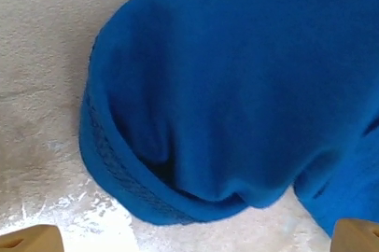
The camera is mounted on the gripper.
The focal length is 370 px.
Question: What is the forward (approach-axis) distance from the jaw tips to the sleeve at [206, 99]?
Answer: Roughly 0.033m ahead of the tips.

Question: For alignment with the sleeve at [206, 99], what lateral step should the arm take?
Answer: 0.003m to the right, more or less.

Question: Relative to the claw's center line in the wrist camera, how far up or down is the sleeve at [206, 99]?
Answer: 0.024m up.

